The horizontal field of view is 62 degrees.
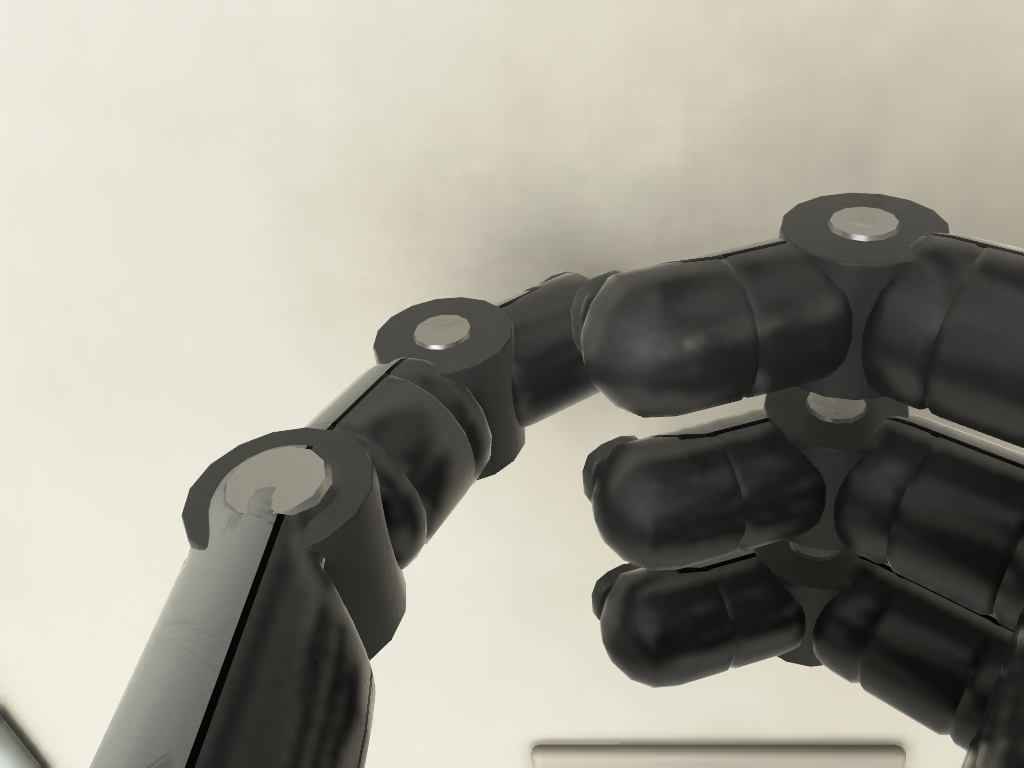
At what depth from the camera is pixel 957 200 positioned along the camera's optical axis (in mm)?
137

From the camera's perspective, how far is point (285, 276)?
153 mm

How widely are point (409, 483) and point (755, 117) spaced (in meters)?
0.078

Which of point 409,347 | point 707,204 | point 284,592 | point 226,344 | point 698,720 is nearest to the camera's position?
point 284,592

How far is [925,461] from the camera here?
91 mm

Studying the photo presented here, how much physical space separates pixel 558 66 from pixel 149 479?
124mm

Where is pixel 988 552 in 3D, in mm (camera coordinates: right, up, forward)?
(48, -17, 85)

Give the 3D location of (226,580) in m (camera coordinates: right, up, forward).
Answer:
(-0.028, -0.019, 0.083)

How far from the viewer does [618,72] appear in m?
0.128

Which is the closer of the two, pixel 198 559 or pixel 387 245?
pixel 198 559

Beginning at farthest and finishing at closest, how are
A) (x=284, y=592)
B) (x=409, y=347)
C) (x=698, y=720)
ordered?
(x=698, y=720)
(x=409, y=347)
(x=284, y=592)

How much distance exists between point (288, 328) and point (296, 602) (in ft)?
0.286

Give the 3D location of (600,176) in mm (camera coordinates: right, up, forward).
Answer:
(14, 34, 138)

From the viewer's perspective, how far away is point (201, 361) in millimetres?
166

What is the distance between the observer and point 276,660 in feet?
0.250

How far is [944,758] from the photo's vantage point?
232mm

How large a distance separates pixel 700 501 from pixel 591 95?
6.8 centimetres

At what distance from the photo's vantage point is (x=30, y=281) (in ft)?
0.516

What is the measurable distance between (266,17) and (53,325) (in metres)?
0.076

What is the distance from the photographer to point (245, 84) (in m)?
0.133

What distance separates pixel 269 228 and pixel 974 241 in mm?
109

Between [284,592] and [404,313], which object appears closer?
[284,592]
